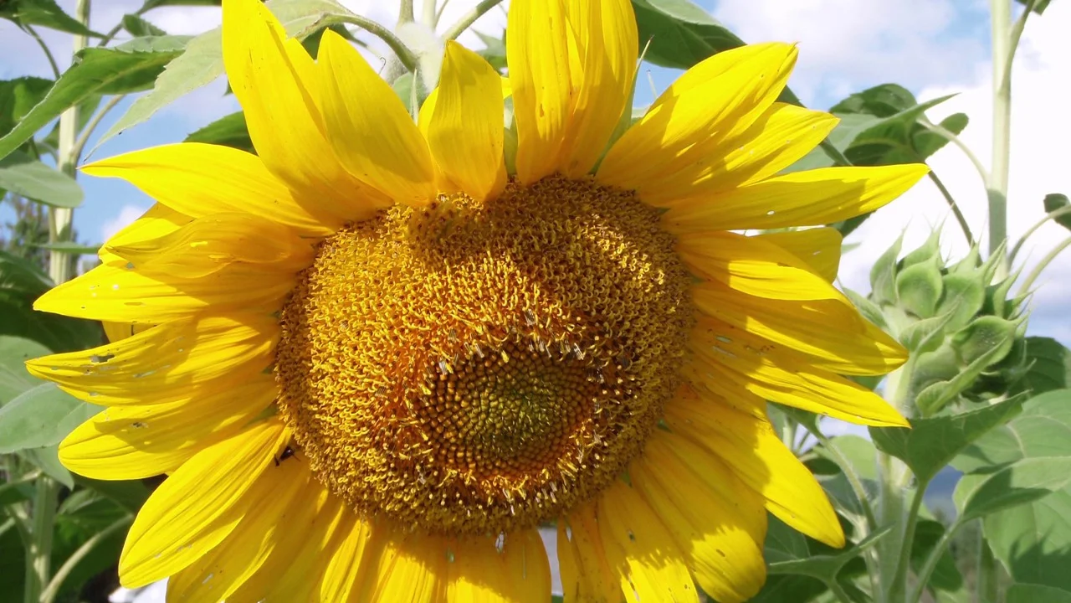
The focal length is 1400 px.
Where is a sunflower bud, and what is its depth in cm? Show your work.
Location: (951, 323)
Endpoints: (895, 244), (1001, 394)
Size in the image = √((1001 − 895)² + (394 − 244)²) = 184 px
True size ≈ 9.6 cm
Distance from the camera = focal length × true size / size in the image = 1400 × 9.6 / 184 = 73.0 cm
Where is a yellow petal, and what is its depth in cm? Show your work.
Location: (795, 198)
Endpoints: (662, 222), (928, 171)
Size in the image = √((928 − 662)² + (222 − 171)²) = 271 px
True size ≈ 11.7 cm
Distance from the camera = focal length × true size / size in the image = 1400 × 11.7 / 271 = 60.4 cm
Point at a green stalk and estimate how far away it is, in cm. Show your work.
Location: (892, 489)
Endpoints: (886, 601), (907, 361)
Size in the image = √((907 − 886)² + (601 − 361)²) = 241 px
True size ≈ 13.8 cm
Distance from the camera = focal length × true size / size in the image = 1400 × 13.8 / 241 = 80.2 cm
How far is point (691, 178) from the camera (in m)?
0.61
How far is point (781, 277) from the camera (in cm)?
62.2
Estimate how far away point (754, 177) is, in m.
0.61
